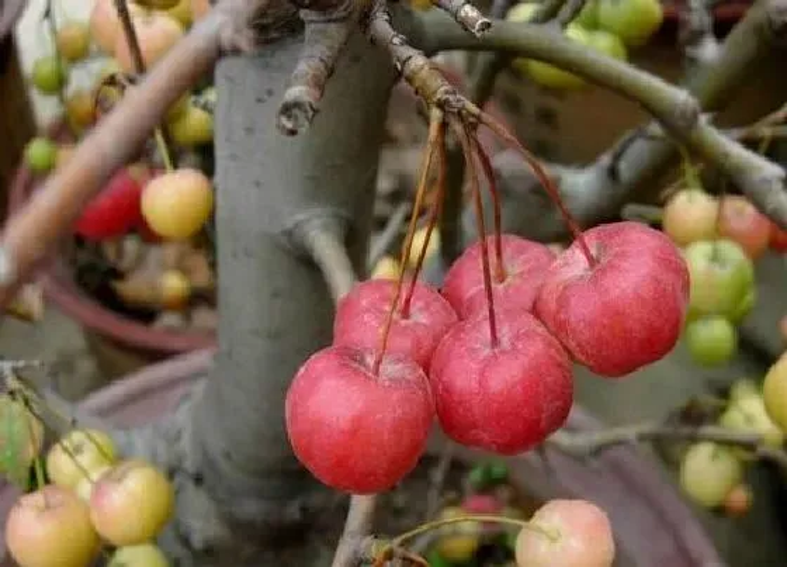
Side to side, the width of the red crabapple fruit at x=617, y=298 is about 3 cm.
The photo places the fruit stem at x=411, y=231 at a depth of 31 cm.
At full length, the fruit stem at x=411, y=231 measures close to 4 cm.
